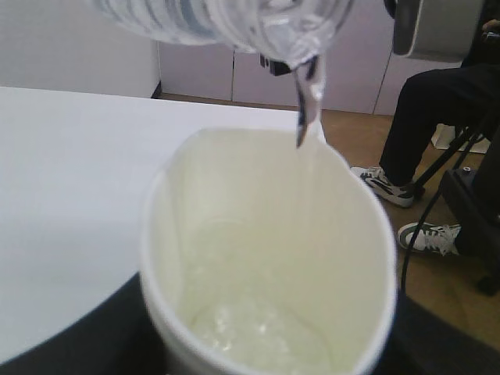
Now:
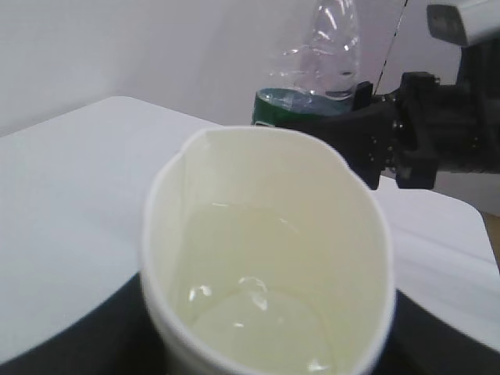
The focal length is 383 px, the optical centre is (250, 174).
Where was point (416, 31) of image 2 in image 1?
out of view
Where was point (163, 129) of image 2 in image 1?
out of view
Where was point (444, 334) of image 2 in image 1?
on the gripper
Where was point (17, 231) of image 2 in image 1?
out of view
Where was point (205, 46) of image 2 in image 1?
out of view
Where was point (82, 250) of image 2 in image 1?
out of view
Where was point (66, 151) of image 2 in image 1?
out of view
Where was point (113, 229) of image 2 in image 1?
out of view
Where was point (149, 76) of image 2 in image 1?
out of view
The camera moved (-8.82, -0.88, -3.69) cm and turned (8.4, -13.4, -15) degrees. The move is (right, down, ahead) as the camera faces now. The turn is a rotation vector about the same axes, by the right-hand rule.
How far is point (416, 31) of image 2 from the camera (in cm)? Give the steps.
Same point in image 1: out of view, so can't triangulate
Estimated depth ~ 154.9 cm
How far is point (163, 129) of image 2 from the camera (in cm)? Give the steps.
Same point in image 1: out of view, so can't triangulate
Estimated depth ~ 54.9 cm
